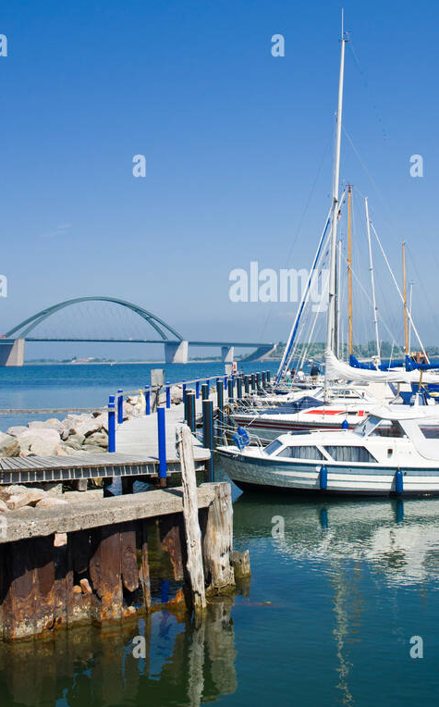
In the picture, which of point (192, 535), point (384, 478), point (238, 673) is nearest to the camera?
point (238, 673)

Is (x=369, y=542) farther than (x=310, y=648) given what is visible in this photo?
Yes

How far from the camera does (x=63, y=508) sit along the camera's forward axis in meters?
14.7

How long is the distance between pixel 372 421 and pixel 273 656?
51.4 feet

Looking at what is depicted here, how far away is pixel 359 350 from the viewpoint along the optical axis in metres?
76.3

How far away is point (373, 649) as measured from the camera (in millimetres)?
14179

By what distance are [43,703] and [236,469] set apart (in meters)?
16.8

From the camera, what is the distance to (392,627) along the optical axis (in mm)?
15352

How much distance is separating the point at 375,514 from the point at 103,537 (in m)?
12.9

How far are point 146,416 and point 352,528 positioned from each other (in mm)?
14191

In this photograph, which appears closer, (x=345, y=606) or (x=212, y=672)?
(x=212, y=672)

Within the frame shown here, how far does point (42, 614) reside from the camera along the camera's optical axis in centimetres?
1445

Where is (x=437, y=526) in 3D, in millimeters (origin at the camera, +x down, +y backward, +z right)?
(5204, -24073, 6554)

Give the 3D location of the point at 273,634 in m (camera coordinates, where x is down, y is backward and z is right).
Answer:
(5.21, -15.15, 1.01)

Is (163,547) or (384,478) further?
(384,478)

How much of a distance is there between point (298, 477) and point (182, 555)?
11118 millimetres

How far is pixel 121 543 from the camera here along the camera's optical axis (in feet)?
50.3

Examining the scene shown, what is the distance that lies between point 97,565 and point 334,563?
734cm

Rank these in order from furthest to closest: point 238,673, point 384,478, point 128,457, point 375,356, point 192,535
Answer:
point 375,356, point 384,478, point 128,457, point 192,535, point 238,673

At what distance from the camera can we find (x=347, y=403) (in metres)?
39.0

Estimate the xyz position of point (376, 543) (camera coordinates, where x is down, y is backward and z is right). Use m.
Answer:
(5.27, -22.28, 4.35)

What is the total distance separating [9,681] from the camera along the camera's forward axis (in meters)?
13.0

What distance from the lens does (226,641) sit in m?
14.8
